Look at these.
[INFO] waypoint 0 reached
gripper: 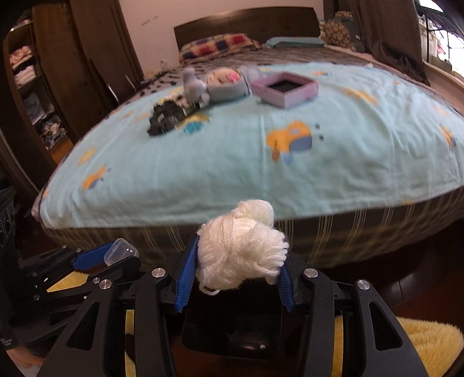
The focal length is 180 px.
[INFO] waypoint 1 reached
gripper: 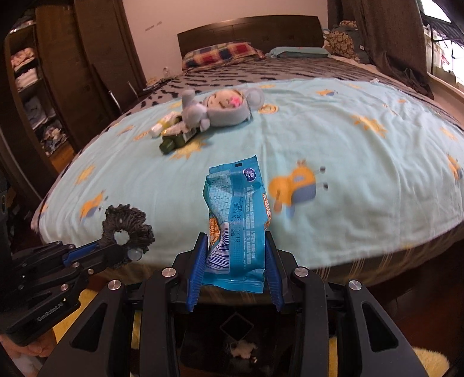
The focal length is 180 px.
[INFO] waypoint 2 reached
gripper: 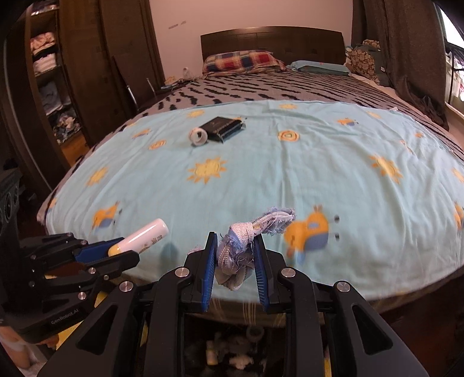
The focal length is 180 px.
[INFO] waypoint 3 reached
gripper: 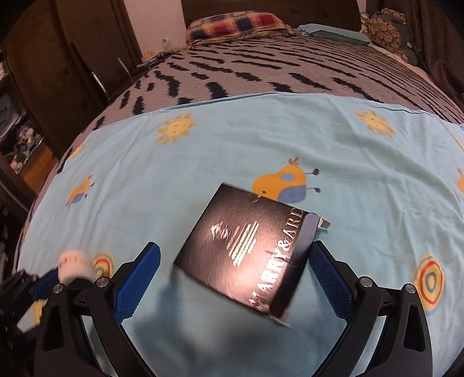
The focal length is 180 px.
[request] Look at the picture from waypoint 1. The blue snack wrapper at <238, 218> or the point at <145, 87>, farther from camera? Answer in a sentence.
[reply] For the blue snack wrapper at <238, 218> versus the point at <145, 87>, the deeper object is the point at <145, 87>.
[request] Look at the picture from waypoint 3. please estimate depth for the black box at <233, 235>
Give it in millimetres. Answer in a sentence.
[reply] The distance from the camera to the black box at <233, 235> is 114 mm.
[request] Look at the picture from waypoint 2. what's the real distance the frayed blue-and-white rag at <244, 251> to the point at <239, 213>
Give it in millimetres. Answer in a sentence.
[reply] As the crow flies, the frayed blue-and-white rag at <244, 251> to the point at <239, 213> is 98 mm.
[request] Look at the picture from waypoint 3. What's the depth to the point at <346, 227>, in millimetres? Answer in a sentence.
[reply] The z-distance from the camera to the point at <346, 227> is 118 mm.
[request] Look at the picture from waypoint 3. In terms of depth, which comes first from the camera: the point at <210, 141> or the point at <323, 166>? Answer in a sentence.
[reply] Checking the point at <210, 141> against the point at <323, 166>, the one with less depth is the point at <323, 166>.
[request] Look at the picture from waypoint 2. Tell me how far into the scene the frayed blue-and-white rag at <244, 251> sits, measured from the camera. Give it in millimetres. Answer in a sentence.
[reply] The distance between the lens and the frayed blue-and-white rag at <244, 251> is 106 mm.
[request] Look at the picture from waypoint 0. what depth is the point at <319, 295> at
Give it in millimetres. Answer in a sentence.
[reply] The distance between the lens and the point at <319, 295> is 59 mm.
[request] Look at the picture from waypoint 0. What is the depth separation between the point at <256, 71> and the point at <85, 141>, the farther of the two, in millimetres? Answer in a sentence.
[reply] From the camera, the point at <85, 141> is more distant than the point at <256, 71> by 105 mm.
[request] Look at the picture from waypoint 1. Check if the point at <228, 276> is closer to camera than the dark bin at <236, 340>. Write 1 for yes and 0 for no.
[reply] 1
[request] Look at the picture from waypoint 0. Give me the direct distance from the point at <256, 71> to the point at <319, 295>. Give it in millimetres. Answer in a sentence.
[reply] In the real scene, the point at <256, 71> and the point at <319, 295> are separated by 385 mm, point to point.
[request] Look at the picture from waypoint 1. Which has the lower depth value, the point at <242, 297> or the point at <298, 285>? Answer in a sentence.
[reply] Of the point at <242, 297> and the point at <298, 285>, the shallower in depth is the point at <298, 285>.
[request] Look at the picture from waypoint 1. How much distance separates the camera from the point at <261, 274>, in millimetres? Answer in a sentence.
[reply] The camera is separated from the point at <261, 274> by 99 mm.
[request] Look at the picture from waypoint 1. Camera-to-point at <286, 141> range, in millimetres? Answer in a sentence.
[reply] The point at <286, 141> appears at a camera distance of 220 mm.
